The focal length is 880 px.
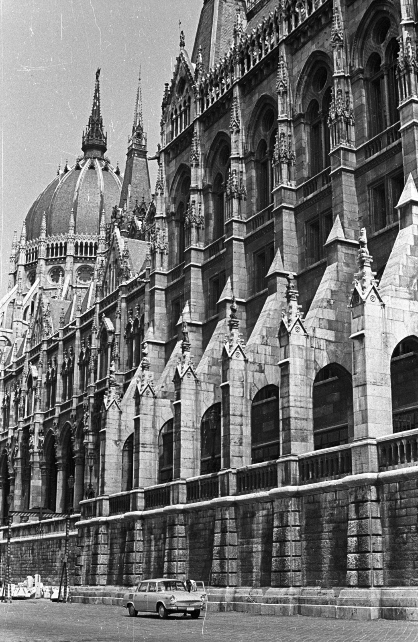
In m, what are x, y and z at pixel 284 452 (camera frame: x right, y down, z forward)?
(2.63, 4.60, 30.77)

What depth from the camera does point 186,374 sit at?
39562 millimetres

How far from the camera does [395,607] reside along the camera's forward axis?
79.6 ft

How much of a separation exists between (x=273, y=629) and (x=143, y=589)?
943 centimetres

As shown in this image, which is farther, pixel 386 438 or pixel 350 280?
pixel 350 280

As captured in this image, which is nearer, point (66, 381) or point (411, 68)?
point (411, 68)

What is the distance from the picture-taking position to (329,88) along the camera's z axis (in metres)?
39.5

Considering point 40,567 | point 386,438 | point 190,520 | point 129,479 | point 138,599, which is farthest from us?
point 40,567

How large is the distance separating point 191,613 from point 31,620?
17.1 ft

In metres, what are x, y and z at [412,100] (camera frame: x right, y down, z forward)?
(7.41, -8.02, 31.95)

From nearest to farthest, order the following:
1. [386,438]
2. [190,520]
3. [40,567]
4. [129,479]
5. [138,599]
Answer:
[386,438] → [138,599] → [190,520] → [129,479] → [40,567]

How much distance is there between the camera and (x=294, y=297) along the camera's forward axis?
32.3 metres

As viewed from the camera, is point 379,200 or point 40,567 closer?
point 379,200

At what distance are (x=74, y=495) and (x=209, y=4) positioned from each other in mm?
34102

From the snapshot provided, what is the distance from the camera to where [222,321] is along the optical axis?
42.0 meters

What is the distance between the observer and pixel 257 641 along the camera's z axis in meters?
19.1

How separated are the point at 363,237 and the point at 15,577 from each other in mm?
46183

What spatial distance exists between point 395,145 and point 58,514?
3866cm

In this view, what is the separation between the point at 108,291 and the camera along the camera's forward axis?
203 ft

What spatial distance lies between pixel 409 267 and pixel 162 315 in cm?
2359

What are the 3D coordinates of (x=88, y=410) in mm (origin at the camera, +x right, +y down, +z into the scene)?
(-8276, 6138, 60406)

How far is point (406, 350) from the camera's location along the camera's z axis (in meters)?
31.6

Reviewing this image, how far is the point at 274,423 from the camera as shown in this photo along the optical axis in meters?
39.2
